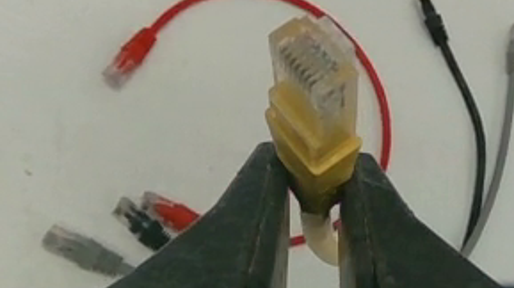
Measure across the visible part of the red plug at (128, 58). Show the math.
True span ≈ 4.2 cm
Edge pixels: (109, 84), (151, 29)
Span in the image = √((151 − 109)² + (84 − 29)²) = 69 px
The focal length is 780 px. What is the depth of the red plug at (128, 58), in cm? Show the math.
Distance from the camera = focal length × true span / span in the image = 780 × 4.2 / 69 = 47.5 cm
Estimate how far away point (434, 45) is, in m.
0.599
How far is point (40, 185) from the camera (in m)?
0.427
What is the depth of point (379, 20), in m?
0.582
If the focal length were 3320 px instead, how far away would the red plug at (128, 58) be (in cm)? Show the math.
Distance from the camera = focal length × true span / span in the image = 3320 × 4.2 / 69 = 202.1 cm
